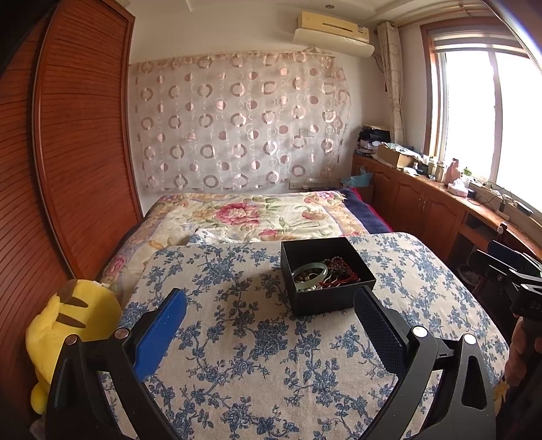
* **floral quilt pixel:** (251, 217)
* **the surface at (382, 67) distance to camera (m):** 1.62
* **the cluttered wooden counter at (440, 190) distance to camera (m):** 1.08
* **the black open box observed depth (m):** 0.28
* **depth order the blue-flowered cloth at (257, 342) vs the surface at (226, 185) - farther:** surface at (226, 185)
